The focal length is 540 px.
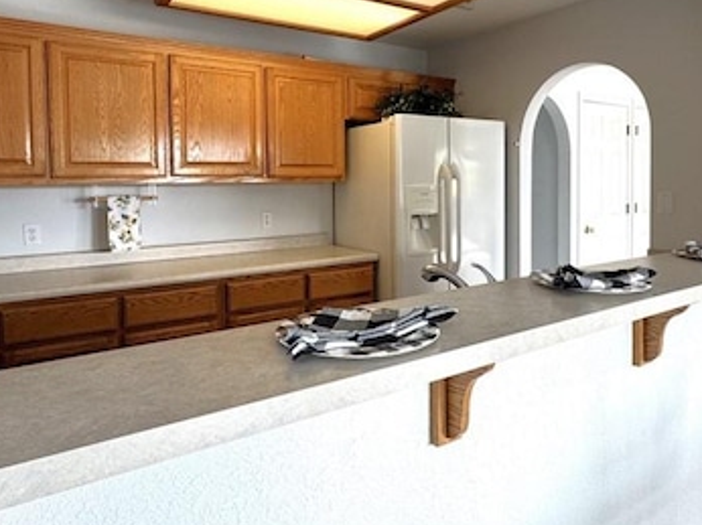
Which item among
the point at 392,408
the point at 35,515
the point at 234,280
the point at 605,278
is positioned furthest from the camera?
the point at 234,280

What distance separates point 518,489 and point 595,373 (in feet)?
1.12

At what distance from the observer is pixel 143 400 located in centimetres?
72

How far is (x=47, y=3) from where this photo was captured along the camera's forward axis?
2880mm

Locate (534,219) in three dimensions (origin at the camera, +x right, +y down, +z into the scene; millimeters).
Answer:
(1847, -459, 5325)

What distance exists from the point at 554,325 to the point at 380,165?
7.90 ft

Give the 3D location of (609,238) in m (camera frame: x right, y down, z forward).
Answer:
(2.62, -0.28, 5.38)

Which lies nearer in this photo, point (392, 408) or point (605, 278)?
point (392, 408)

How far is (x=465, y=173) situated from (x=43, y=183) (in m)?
2.41

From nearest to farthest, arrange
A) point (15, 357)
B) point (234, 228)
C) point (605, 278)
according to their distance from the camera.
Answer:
point (605, 278), point (15, 357), point (234, 228)

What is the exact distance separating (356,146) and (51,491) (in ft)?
10.3

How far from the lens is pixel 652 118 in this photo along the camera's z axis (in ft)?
9.28

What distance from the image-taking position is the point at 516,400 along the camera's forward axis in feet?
3.98

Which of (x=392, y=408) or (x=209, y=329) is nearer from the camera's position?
(x=392, y=408)

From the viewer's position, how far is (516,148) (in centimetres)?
367

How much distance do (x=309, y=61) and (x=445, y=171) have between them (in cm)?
113

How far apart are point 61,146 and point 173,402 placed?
249cm

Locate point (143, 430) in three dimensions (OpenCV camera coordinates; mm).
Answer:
(-234, 184, 643)

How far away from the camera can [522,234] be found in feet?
12.5

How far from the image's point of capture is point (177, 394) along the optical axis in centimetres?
74

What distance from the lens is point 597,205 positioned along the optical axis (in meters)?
5.19

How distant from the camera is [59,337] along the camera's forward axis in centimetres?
258

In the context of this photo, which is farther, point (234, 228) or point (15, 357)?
point (234, 228)
